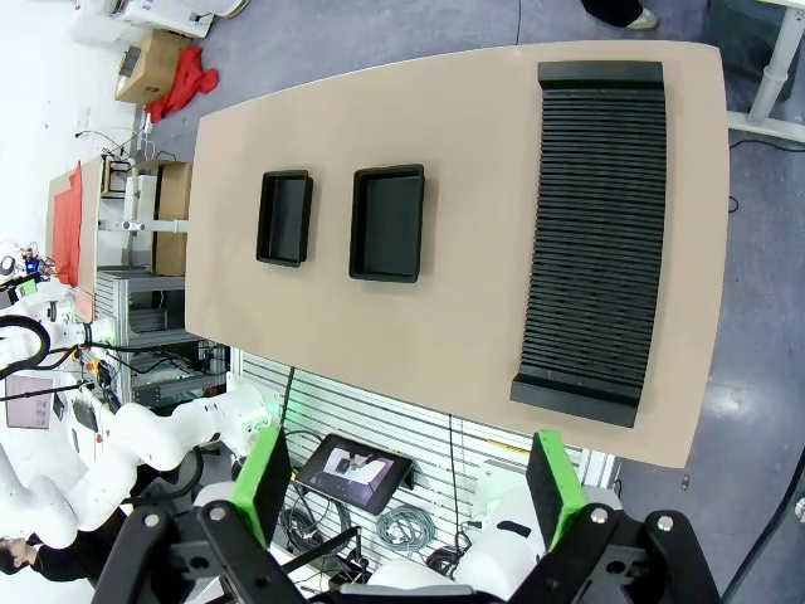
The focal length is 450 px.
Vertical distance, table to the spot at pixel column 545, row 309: 2.2 cm
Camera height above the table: 63.3 cm
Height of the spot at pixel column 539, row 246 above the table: 2.1 cm
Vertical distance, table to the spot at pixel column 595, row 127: 2.3 cm
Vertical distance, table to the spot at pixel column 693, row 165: 0.0 cm
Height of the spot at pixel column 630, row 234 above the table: 2.2 cm
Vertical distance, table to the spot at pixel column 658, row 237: 2.1 cm
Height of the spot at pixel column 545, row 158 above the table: 2.1 cm
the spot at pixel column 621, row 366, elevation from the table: 2.3 cm
